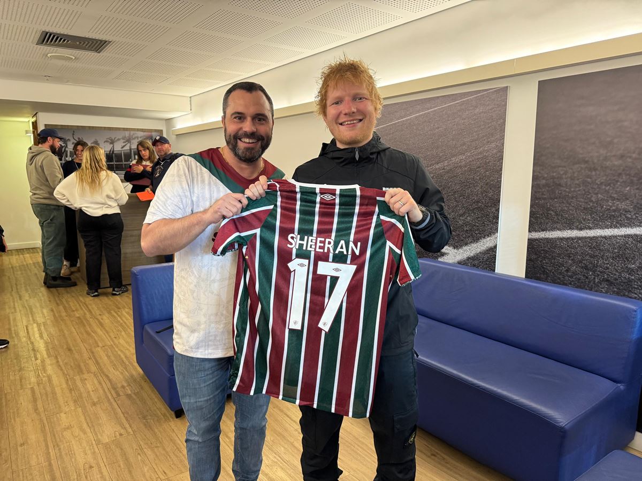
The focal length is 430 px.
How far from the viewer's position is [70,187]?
4688mm

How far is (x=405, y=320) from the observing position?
51.9 inches

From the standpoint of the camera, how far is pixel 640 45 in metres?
2.29

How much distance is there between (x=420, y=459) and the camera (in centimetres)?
222

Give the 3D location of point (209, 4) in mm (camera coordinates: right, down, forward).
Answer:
(-867, -1837, 3311)

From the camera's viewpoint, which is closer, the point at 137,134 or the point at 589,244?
the point at 589,244

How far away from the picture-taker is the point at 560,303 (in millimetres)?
2332

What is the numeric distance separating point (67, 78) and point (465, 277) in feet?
20.4

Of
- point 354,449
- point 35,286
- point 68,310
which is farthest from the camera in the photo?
point 35,286

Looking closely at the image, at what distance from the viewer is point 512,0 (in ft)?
9.53

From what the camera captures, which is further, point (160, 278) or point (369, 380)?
point (160, 278)

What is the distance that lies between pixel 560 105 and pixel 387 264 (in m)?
2.15

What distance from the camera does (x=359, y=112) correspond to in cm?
138

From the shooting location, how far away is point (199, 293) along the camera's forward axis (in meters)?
1.47

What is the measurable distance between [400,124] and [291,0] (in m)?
1.36

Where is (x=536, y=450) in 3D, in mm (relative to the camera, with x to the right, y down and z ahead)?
(942, 918, 1857)

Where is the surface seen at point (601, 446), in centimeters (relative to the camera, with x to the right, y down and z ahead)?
(134, 99, 204)

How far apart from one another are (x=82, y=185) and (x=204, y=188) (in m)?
3.89

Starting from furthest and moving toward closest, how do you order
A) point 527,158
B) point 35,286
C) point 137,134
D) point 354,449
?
1. point 137,134
2. point 35,286
3. point 527,158
4. point 354,449

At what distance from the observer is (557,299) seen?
235cm

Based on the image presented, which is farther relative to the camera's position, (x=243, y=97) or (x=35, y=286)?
(x=35, y=286)

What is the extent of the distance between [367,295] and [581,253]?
2.02 m

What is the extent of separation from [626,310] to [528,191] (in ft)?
3.66
